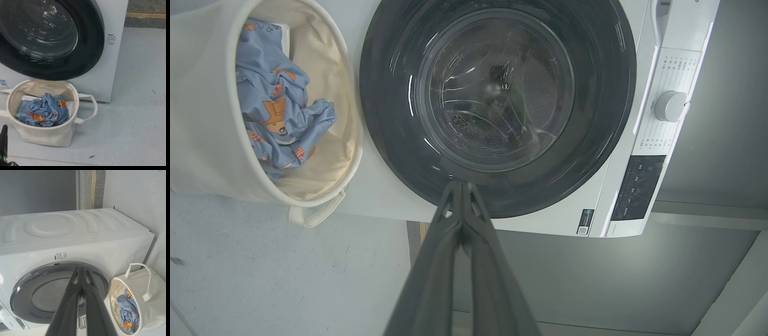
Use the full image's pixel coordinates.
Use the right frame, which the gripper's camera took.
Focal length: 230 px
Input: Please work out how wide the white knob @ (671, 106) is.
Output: Roughly 2.3 inches.
